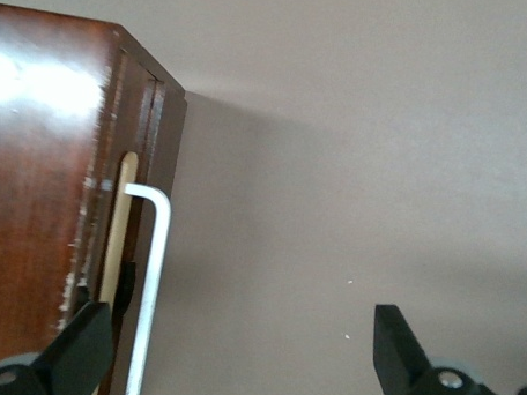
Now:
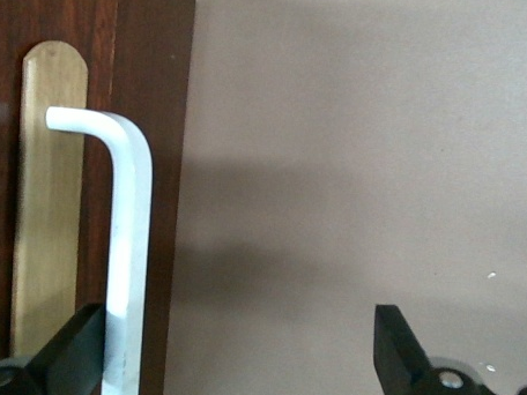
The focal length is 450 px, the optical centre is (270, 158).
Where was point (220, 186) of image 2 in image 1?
[191, 223]
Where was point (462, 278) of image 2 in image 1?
[334, 283]
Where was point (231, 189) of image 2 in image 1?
[198, 226]
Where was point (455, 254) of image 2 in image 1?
[331, 269]
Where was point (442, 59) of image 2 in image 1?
[329, 157]
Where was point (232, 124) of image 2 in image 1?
[202, 184]
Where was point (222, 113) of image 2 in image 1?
[196, 177]
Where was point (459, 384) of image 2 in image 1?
on the gripper
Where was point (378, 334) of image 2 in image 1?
on the gripper
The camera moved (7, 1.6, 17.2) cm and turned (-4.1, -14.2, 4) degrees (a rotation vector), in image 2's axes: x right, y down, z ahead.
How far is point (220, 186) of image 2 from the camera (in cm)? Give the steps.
Same point in image 1: (191, 223)
Lens distortion: small
Without the rotation = (191, 223) rotated by (4.1, 14.2, -4) degrees = (307, 191)
Parallax in x = 307 − 220 = 87 px
Pixels from centre = 307 − 270 = 37 px
Depth = (focal length × move right − pixels from centre × move ahead) ÷ parallax = (450 × 7 − 37 × 17.2) ÷ 87 = (3150 − 636.4) ÷ 87 = 2513.6 ÷ 87 = 28.9 cm
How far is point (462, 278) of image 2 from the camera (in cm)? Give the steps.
Same point in image 1: (334, 283)
Lens distortion: small
Without the rotation = (334, 283) rotated by (4.1, 14.2, -4) degrees = (460, 247)
Parallax in y = 247 − 278 = -31 px
Pixels from centre = 247 − 158 = 89 px
Depth = (focal length × move down − pixels from centre × move ahead) ÷ parallax = (450 × 1.6 − 89 × 17.2) ÷ (-31) = (720 − 1530.8) ÷ (-31) = -810.8 ÷ (-31) = 26.2 cm
